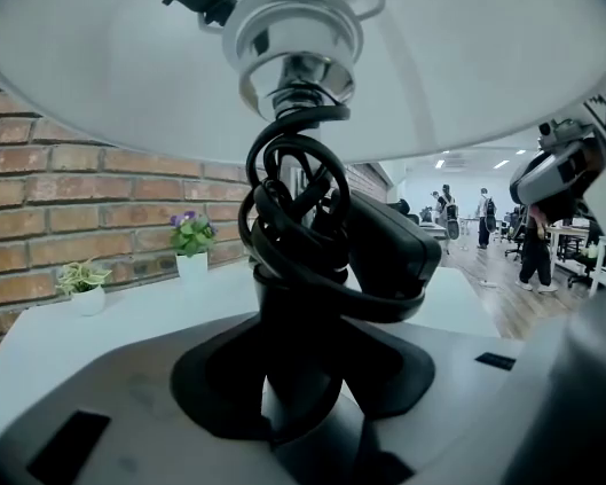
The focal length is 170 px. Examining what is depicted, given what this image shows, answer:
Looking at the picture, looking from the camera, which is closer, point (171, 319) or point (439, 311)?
point (171, 319)

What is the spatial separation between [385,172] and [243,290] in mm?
2354

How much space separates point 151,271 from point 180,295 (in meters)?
0.120

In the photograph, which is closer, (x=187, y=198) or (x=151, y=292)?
(x=151, y=292)

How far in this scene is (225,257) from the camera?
475 mm

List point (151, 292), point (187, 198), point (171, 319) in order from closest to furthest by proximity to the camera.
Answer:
1. point (171, 319)
2. point (151, 292)
3. point (187, 198)

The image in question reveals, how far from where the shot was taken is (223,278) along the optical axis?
0.379m

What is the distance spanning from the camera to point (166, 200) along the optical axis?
32.5cm

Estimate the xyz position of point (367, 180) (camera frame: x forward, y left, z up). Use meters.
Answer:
(1.733, -0.697, 0.659)

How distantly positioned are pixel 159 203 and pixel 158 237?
0.078 meters

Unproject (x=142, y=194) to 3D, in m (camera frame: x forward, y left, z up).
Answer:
(0.279, 0.343, 0.096)

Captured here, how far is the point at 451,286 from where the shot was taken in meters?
0.309

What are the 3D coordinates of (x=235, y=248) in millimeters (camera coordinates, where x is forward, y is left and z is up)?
(502, 204, -19)

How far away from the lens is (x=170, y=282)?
32.1 centimetres

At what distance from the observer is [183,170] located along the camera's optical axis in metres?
0.345

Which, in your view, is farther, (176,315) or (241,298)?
(241,298)

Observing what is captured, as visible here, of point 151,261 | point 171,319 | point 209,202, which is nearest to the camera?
point 171,319

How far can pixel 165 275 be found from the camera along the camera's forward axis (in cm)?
34.0

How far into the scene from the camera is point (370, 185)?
1877mm

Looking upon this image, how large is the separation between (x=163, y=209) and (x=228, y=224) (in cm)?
18.3

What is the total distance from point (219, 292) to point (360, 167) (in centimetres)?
158.7

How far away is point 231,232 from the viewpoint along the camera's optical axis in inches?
19.13

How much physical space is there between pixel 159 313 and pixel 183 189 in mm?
285
